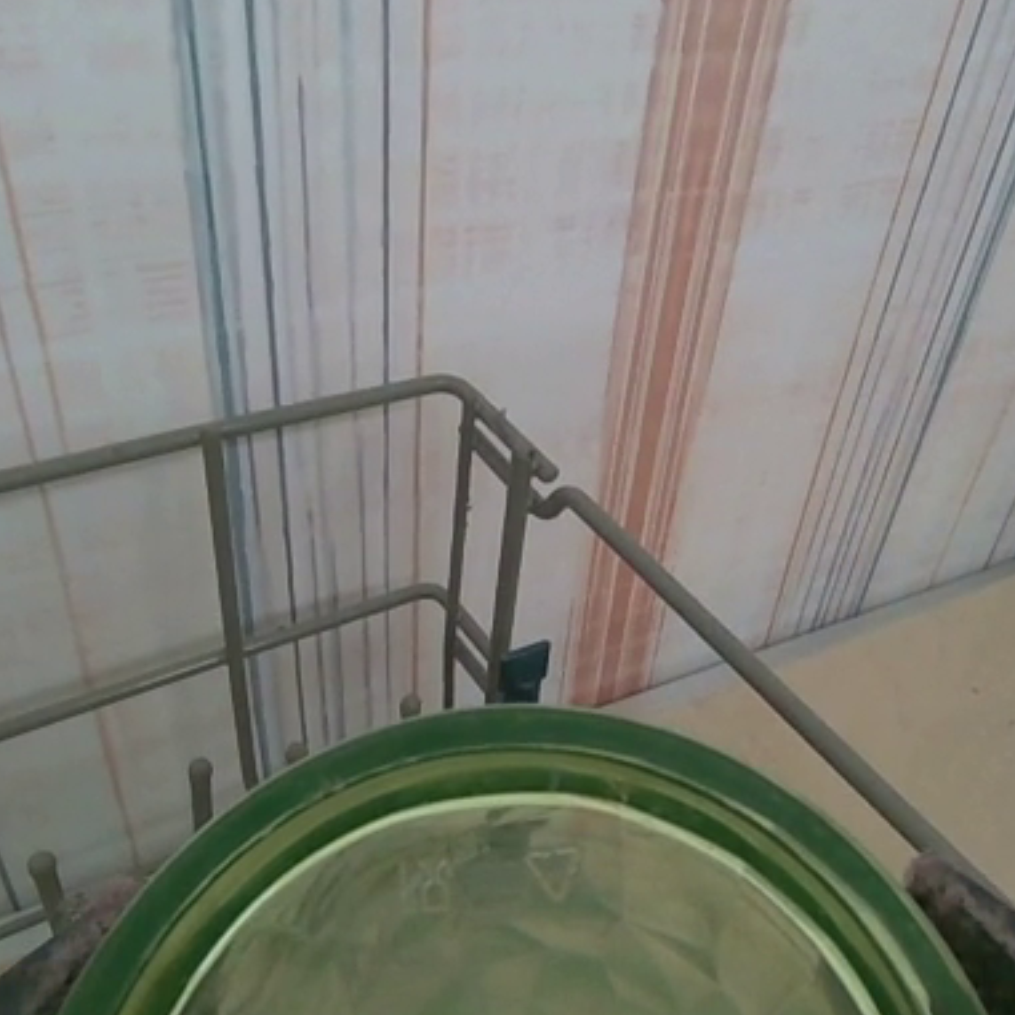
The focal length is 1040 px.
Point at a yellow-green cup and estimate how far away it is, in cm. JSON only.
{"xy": [528, 1005], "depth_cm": 9.6}
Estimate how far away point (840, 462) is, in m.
0.410
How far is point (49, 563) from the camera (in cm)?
27.1
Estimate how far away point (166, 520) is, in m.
0.280
